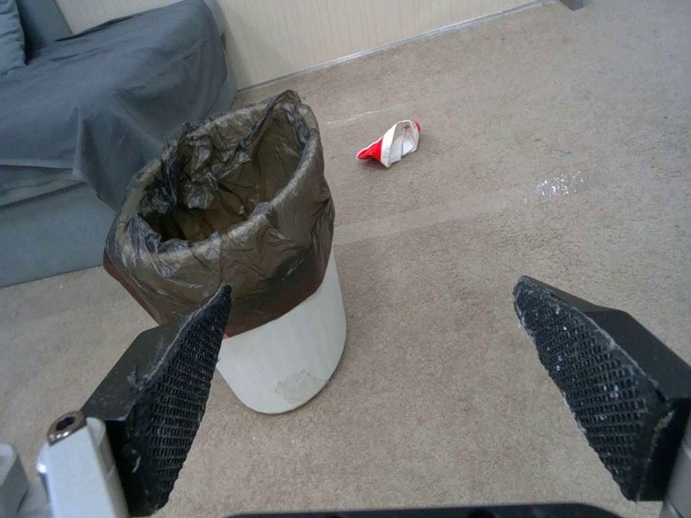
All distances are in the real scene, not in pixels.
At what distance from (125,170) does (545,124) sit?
3.121ft

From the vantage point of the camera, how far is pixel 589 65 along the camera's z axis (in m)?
0.922

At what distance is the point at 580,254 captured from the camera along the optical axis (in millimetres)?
548

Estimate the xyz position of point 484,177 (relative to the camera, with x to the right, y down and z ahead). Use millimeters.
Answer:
(288, -136, 730)

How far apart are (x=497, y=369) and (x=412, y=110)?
0.698m

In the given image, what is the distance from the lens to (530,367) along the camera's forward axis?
45.2 cm

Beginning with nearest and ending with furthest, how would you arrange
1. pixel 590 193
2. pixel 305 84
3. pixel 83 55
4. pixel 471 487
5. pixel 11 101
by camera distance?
1. pixel 471 487
2. pixel 590 193
3. pixel 11 101
4. pixel 83 55
5. pixel 305 84

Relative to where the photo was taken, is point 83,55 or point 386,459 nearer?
point 386,459

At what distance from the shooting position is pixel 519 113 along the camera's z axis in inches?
34.23

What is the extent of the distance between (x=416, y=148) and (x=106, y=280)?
2.607 feet

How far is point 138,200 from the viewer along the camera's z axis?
0.439 meters

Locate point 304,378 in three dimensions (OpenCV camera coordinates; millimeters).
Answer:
(-59, 121, 495)

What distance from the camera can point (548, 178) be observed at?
68.0cm

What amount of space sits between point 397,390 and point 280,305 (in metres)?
0.185

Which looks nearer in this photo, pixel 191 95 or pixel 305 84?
pixel 191 95

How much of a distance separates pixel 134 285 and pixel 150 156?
50.6 centimetres

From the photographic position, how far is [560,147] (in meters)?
0.749

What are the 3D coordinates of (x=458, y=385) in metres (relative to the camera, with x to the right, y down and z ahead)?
(0.147, 0.120, 0.461)

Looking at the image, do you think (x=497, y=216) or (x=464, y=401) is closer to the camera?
(x=464, y=401)

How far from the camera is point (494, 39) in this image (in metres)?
1.159

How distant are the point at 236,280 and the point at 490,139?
0.690m

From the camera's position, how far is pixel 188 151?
528mm

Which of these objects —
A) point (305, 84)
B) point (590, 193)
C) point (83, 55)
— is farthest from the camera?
point (305, 84)
